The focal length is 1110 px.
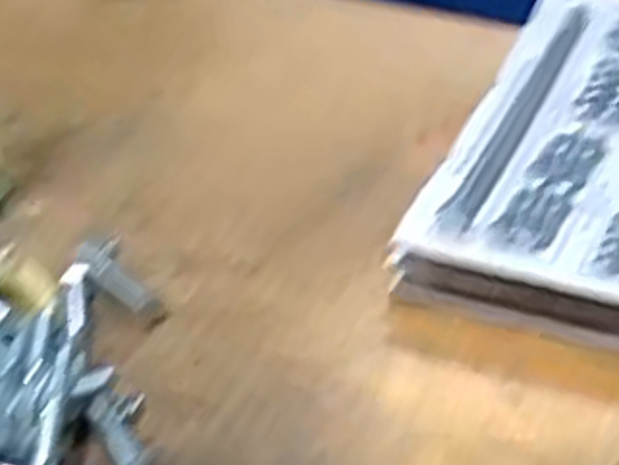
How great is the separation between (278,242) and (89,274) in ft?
0.388

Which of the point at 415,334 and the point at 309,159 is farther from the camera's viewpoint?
the point at 309,159

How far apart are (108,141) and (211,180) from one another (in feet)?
0.301

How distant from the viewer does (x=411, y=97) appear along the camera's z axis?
0.866 metres

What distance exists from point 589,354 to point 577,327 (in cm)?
1.6

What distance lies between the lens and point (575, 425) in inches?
22.09

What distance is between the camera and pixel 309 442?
0.576 meters

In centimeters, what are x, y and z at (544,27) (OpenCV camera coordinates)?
(17.7, -15.4, 83.4)

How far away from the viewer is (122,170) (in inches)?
31.18

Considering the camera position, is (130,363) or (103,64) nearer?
(130,363)

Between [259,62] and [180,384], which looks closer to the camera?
[180,384]

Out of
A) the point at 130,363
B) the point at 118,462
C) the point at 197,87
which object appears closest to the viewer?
the point at 118,462

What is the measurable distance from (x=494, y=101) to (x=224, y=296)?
21.6cm

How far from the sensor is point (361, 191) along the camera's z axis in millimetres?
765

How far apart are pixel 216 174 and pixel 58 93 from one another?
168mm

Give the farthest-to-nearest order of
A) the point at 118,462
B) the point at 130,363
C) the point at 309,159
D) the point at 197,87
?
the point at 197,87
the point at 309,159
the point at 130,363
the point at 118,462

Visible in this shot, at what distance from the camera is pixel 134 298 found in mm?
669

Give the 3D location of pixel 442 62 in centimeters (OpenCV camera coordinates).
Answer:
(10.7, -13.6, 89.4)

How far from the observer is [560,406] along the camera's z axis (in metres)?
0.570

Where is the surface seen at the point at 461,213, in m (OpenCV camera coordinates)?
(0.087, -0.011, 0.632)

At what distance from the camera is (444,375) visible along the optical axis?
0.604 meters

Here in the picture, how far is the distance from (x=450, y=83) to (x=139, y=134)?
0.797 feet

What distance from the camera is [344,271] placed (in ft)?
2.227
